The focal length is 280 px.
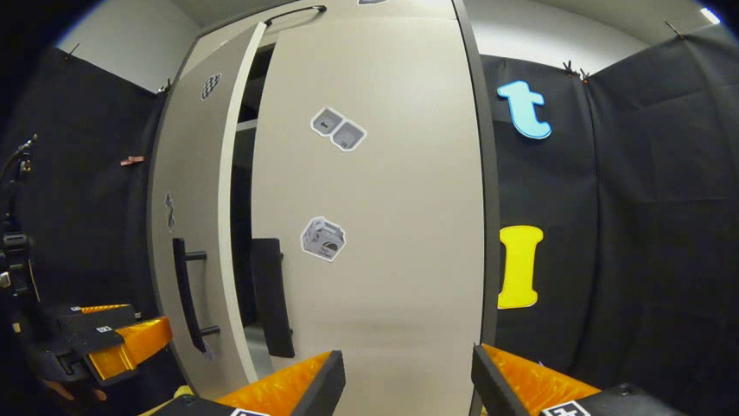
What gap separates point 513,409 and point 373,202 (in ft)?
0.74

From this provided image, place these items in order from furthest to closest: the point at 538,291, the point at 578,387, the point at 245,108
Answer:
1. the point at 538,291
2. the point at 245,108
3. the point at 578,387

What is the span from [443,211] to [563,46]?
4.861 ft

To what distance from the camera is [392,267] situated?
10.22 inches

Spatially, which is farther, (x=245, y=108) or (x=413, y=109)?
(x=245, y=108)

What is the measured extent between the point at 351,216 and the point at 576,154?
39.64 inches

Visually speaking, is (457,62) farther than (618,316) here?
No

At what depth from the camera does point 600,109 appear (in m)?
0.78

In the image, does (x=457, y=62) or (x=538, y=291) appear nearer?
(x=457, y=62)

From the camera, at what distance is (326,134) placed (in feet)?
0.91

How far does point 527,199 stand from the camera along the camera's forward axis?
2.778 ft

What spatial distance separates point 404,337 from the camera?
25.2 cm

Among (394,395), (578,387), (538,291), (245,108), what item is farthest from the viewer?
(538,291)

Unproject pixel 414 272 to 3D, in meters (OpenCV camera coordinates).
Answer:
(0.043, 0.071, 0.258)

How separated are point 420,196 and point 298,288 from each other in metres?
0.16

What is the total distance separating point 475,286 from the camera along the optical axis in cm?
25.2

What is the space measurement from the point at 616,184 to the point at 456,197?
0.92 m

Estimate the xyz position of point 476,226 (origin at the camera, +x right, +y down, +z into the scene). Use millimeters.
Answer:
(106, 20, 259)

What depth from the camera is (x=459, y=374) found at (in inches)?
9.62

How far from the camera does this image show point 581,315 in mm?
766

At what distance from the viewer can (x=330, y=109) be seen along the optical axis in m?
0.28

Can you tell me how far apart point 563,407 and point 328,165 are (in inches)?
10.78

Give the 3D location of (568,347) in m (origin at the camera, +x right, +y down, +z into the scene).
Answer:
(0.779, 0.621, 0.759)
